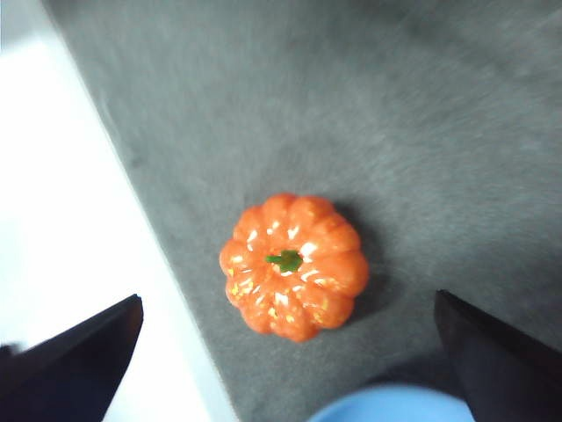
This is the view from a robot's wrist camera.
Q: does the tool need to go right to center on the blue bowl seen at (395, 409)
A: Yes.
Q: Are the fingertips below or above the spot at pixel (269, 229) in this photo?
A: Below.
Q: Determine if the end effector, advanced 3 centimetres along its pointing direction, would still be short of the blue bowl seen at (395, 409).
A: Yes.
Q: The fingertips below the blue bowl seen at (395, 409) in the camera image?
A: No.
